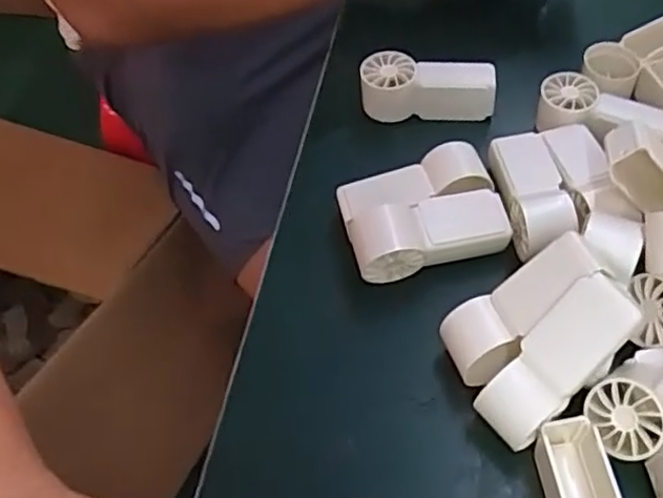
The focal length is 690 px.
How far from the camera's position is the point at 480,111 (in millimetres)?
471

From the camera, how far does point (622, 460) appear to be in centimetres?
31.5

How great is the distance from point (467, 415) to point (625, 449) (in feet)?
0.270

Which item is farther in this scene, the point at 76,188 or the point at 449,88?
the point at 76,188

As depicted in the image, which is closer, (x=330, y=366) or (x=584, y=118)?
(x=330, y=366)

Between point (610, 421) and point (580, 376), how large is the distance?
2.9 cm

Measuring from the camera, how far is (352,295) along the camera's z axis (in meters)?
0.407

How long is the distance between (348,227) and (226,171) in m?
0.330

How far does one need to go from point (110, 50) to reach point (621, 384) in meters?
0.617

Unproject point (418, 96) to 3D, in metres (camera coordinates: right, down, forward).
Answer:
(0.062, -0.105, 0.465)

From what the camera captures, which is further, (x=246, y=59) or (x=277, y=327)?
(x=246, y=59)

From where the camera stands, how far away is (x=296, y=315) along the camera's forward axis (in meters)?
0.408

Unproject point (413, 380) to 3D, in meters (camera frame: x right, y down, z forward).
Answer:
(0.046, 0.072, 0.373)

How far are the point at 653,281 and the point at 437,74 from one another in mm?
208

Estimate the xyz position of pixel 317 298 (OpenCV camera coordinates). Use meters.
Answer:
(-0.006, 0.029, 0.410)

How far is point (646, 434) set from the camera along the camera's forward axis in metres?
0.308

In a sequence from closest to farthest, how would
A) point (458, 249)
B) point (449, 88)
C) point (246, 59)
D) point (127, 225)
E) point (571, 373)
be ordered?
point (571, 373), point (458, 249), point (449, 88), point (246, 59), point (127, 225)

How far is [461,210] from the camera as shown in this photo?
1.335ft

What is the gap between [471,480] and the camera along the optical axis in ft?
1.113

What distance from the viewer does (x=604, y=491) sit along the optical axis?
1.066 ft

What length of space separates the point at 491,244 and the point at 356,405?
12.2 centimetres

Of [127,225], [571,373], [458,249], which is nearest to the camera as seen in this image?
[571,373]

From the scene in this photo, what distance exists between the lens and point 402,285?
0.408m
